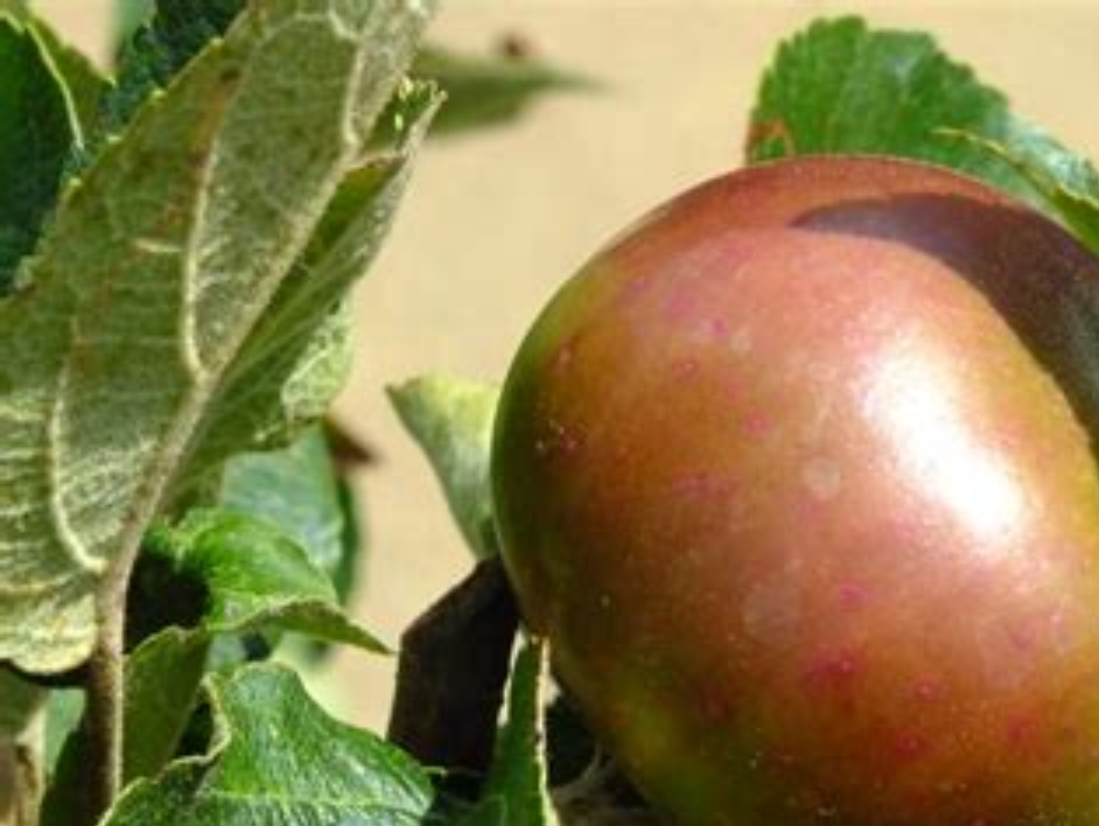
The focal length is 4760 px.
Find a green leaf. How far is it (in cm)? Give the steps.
Pixel: (313, 309)
Endpoints: (176, 491), (428, 92)
Size in the image = √((428 - 176)² + (491 - 92)²) = 472 px
Physical size ≈ 3.8 cm
Distance from the camera = focal length × physical size / size in the image = 4760 × 3.8 / 472 = 38.3 cm
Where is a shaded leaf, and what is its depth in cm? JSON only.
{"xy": [897, 106], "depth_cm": 46.2}
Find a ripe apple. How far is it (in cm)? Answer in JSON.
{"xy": [880, 551], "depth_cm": 36.3}
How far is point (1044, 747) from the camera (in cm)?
36.9
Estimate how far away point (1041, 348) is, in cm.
37.3
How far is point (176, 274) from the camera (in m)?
0.35
